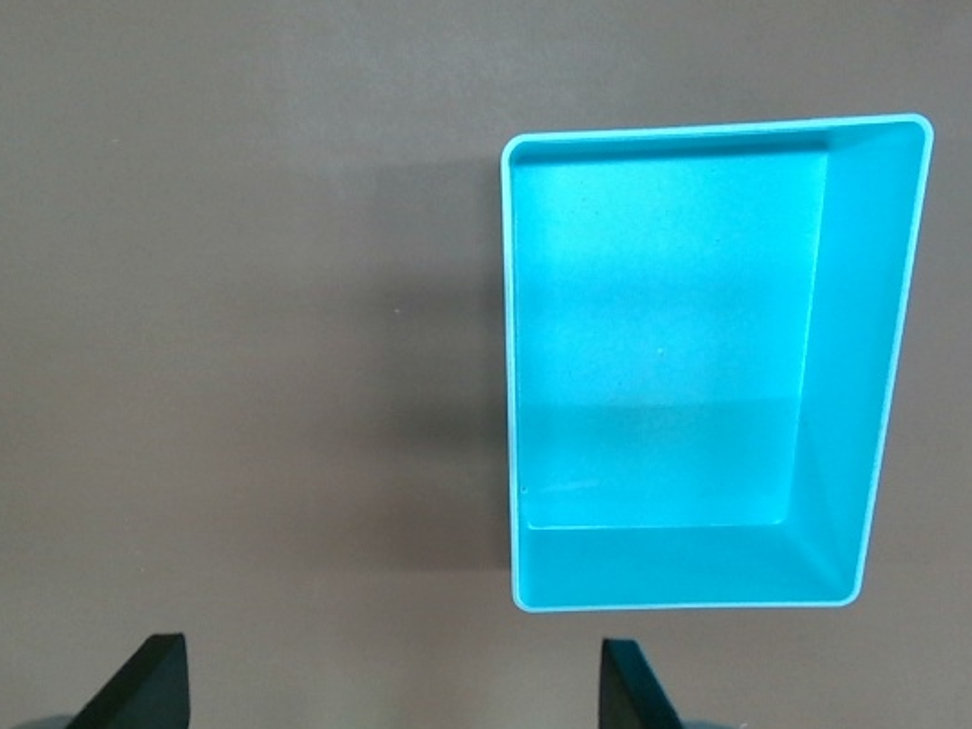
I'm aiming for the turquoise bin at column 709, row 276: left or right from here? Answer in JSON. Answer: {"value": "right"}
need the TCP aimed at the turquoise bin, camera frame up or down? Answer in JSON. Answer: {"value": "up"}
